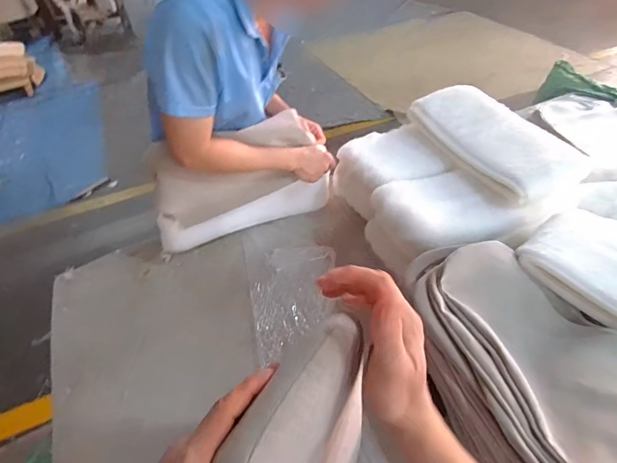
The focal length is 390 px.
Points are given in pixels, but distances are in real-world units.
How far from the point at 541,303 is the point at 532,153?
15.03 inches

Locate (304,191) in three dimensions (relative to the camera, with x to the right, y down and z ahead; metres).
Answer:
(-0.012, -0.113, 1.093)

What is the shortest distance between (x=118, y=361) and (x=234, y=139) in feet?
1.795

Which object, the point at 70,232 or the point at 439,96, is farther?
the point at 70,232

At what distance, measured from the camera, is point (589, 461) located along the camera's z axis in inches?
19.29

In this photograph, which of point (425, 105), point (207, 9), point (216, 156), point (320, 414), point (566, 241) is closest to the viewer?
point (320, 414)

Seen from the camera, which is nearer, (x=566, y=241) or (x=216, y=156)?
(x=566, y=241)

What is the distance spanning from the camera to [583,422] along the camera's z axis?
0.546 meters

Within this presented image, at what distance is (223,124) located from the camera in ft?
2.872

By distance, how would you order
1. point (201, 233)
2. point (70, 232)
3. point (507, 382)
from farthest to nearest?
1. point (70, 232)
2. point (201, 233)
3. point (507, 382)

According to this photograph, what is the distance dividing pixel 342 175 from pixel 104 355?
71.3cm

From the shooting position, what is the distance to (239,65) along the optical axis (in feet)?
2.532

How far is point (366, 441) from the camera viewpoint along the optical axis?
653 mm

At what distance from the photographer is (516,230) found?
0.886m

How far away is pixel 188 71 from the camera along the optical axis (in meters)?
0.711

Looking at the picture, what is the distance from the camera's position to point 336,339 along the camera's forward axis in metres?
0.334

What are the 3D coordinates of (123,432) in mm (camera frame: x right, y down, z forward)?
(-343, 373, 722)

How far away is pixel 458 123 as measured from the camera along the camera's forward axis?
1030 mm

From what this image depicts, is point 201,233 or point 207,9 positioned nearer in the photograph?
point 207,9

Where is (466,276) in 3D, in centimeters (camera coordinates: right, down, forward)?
(28.7, 8.2, 70.6)

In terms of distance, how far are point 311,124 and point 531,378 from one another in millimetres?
794

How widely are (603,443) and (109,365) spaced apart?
0.857 meters

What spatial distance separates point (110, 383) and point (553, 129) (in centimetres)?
145.3
